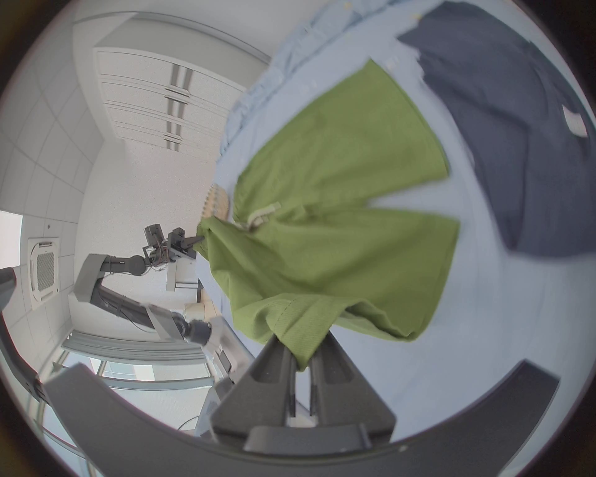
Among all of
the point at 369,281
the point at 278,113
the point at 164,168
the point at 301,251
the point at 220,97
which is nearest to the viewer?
the point at 369,281

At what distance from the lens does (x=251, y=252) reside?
0.28 meters

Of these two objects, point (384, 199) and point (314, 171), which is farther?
point (314, 171)

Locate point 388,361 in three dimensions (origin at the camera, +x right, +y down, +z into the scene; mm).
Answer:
(92, 123, 124)

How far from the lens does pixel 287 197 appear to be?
0.27 meters

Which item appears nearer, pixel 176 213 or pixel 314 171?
pixel 314 171

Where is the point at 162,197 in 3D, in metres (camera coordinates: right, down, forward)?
(-2.204, -0.672, 2.113)

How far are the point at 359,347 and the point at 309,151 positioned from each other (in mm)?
286

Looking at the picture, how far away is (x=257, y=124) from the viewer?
0.57 metres

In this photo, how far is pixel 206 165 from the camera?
7.291 ft

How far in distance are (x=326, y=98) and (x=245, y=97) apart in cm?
72.2

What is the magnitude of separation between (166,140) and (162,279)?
2.53 m

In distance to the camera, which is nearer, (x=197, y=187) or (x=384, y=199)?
(x=384, y=199)

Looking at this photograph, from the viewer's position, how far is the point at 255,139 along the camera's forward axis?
0.52 m

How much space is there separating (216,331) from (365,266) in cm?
51.3

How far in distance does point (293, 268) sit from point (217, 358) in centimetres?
43.0

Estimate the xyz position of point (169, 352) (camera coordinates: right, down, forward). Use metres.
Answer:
(-2.362, 2.105, 2.095)

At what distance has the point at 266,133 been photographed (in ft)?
1.51

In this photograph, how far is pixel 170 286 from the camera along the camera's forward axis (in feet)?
8.62

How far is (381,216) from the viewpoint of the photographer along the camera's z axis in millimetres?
157

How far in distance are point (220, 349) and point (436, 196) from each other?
59.4 centimetres

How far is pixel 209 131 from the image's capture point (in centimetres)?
147.1

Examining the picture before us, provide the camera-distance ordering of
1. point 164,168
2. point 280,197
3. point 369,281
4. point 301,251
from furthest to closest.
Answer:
1. point 164,168
2. point 280,197
3. point 301,251
4. point 369,281
